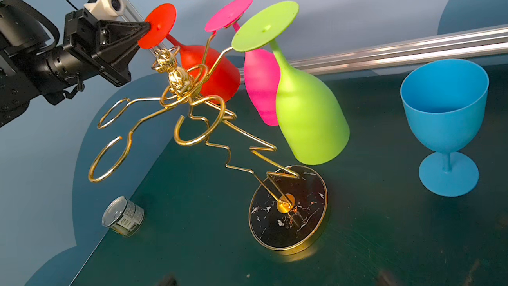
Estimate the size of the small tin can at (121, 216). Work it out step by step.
Real size ≈ 9.4 cm
Edges: (107, 207), (139, 227)
Size in pixels = √((139 − 107)² + (227 − 207)²) = 38 px
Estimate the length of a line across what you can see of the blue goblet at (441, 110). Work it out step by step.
Real size ≈ 18.2 cm
Edges: (433, 192), (447, 59)
Size in pixels = √((447 − 433)² + (192 − 59)²) = 134 px
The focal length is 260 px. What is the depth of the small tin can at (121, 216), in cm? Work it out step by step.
Depth = focal length × real size ÷ size in pixels = 260 × 9.4 ÷ 38 = 64.3 cm
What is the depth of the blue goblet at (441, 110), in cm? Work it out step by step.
Depth = focal length × real size ÷ size in pixels = 260 × 18.2 ÷ 134 = 35.3 cm
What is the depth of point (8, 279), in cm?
62.6
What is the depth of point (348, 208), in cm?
43.7
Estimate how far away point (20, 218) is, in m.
0.640
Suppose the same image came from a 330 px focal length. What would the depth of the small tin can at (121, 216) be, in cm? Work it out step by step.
Depth = focal length × real size ÷ size in pixels = 330 × 9.4 ÷ 38 = 81.6 cm
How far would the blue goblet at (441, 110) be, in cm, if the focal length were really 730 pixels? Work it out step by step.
Depth = focal length × real size ÷ size in pixels = 730 × 18.2 ÷ 134 = 99.1 cm
